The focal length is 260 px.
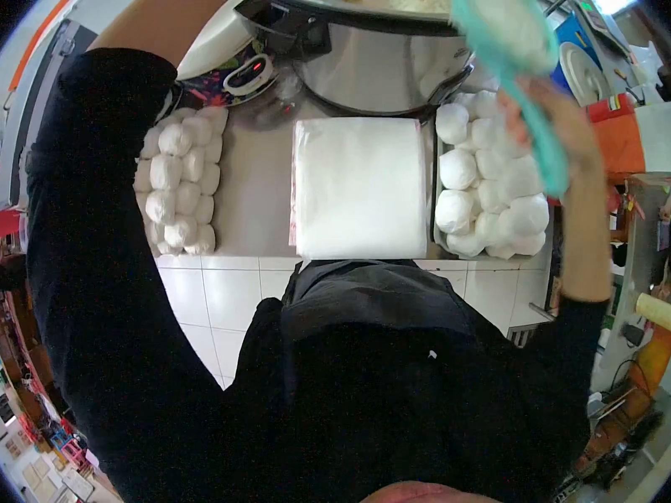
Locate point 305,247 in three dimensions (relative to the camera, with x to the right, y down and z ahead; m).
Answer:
(-0.062, -0.009, 0.531)

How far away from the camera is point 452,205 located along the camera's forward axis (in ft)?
1.457

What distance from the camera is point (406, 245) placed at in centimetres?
51.2

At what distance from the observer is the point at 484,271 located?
1.328 meters

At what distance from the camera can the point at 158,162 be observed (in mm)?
411

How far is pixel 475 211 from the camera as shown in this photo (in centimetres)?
45.0

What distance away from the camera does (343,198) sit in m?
0.514

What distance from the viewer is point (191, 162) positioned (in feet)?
1.435

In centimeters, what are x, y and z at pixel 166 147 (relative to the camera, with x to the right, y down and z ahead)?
(-34.3, -21.4, 41.2)

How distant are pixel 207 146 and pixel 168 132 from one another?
9.5cm

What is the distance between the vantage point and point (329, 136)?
49.5cm

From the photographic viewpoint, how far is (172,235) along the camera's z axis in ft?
1.535

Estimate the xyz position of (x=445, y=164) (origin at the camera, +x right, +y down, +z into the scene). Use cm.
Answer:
(21.6, -17.2, 45.6)
